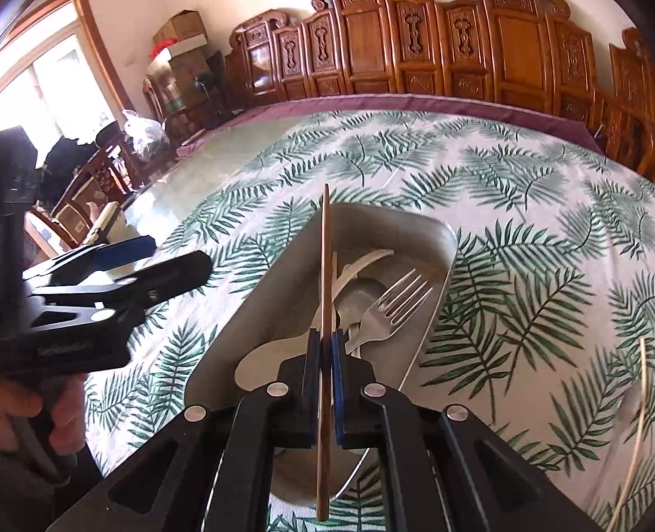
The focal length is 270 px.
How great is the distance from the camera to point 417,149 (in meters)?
0.37

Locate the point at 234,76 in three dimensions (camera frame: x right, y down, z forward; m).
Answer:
(-0.639, -1.326, 1.417)

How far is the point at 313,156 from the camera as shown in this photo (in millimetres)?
432

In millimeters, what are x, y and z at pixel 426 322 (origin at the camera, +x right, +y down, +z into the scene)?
(77, 44, 192)

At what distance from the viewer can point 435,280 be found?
0.21 m

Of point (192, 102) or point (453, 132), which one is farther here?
point (192, 102)

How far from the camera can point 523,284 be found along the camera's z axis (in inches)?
7.38

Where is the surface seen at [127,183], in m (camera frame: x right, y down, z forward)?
(-1.165, -0.494, 1.170)

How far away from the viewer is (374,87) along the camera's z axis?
104.1 centimetres

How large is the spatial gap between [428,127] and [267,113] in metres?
1.10

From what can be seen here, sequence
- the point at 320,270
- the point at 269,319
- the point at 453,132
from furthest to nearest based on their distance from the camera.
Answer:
the point at 453,132 → the point at 320,270 → the point at 269,319

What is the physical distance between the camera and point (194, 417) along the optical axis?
0.06 meters

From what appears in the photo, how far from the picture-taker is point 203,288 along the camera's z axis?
0.28m

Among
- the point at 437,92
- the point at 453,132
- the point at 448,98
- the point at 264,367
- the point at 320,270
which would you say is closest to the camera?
the point at 264,367

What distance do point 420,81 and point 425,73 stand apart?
4.9cm

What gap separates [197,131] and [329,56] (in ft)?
3.09

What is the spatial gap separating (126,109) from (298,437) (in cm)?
229.6

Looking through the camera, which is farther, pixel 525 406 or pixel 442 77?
pixel 442 77

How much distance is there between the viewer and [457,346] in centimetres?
17.5

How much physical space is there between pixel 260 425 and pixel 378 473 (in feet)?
0.41

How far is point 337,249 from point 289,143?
357 mm

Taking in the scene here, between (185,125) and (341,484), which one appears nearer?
(341,484)

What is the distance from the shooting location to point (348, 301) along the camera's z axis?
21.7cm
